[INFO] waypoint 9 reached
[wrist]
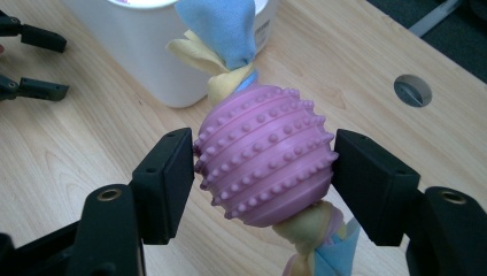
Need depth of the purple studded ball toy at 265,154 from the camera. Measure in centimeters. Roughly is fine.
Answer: Approx. 8 cm
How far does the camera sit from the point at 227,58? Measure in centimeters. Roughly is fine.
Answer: Approx. 10 cm
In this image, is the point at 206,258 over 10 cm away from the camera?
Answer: Yes
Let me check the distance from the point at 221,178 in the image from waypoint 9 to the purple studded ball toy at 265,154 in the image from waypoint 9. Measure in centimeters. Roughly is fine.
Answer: Approx. 2 cm
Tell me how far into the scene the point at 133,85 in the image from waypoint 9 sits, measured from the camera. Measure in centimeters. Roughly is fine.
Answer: Approx. 30 cm
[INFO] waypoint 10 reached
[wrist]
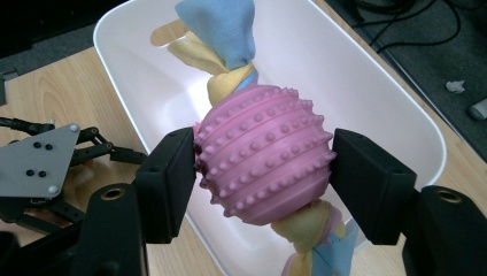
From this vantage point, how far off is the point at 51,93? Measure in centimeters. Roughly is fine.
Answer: Approx. 35 cm
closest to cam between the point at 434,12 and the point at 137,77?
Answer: The point at 137,77
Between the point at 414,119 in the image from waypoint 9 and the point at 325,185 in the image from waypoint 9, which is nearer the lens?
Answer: The point at 325,185 in the image from waypoint 9
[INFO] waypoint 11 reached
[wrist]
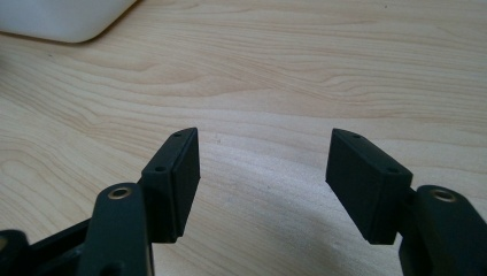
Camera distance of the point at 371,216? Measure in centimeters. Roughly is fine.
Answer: Approx. 7 cm
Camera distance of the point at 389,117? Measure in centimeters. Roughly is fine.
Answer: Approx. 15 cm
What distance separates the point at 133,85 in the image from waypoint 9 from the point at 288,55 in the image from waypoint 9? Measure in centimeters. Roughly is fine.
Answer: Approx. 20 cm
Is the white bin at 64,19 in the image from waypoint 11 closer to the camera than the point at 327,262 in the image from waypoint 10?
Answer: No
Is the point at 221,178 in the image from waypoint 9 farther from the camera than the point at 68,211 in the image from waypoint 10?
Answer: No
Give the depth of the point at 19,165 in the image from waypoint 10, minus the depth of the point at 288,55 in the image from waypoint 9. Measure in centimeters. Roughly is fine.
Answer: -15 cm
